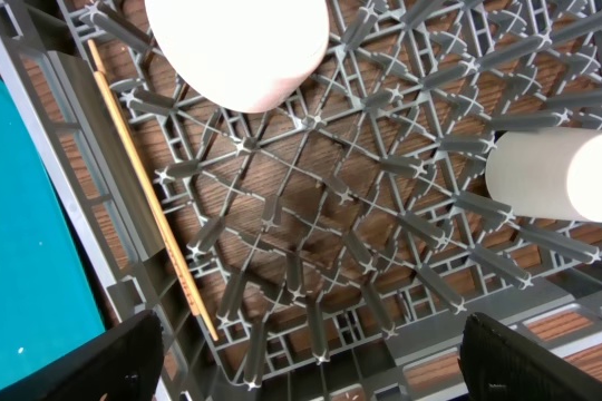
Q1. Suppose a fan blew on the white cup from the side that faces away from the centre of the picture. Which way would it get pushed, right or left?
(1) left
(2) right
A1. 1

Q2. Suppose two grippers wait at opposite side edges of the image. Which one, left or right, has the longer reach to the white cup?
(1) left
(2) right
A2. 1

